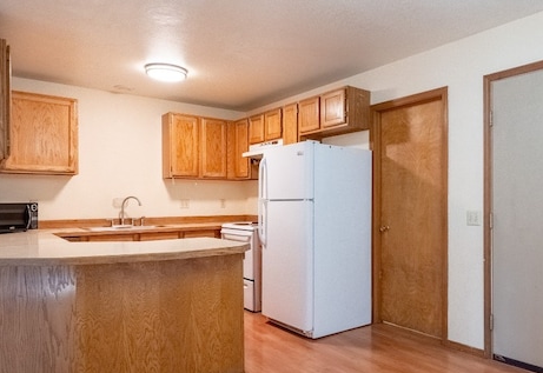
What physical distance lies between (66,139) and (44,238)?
4.62 ft

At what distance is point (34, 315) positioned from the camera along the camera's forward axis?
2.22 metres

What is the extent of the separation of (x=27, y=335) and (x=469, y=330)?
3045 mm

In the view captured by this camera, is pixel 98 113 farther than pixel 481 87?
Yes

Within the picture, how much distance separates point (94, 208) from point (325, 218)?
2.68 metres

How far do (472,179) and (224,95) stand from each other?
2.95m

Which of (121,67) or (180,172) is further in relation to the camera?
(180,172)

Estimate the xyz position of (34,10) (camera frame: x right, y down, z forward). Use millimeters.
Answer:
(-1575, -1175, 2582)

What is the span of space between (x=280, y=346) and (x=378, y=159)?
195 centimetres

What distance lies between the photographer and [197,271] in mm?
2484

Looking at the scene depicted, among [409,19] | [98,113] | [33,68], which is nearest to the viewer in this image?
[409,19]

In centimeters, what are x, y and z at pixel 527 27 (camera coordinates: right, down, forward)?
(181, -113, 284)

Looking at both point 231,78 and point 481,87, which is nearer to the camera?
point 481,87

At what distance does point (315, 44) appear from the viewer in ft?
10.7

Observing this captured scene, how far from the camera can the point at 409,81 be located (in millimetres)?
3632

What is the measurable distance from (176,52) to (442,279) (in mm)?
2950

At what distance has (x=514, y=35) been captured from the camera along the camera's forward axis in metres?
2.91

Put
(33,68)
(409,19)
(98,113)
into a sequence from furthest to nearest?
(98,113), (33,68), (409,19)

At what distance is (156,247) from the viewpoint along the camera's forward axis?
232cm

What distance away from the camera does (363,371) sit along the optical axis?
9.48ft

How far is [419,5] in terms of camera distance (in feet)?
8.62

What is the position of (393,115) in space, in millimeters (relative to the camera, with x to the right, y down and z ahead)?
(1170, -681, 3859)

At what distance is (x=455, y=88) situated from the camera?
329 cm
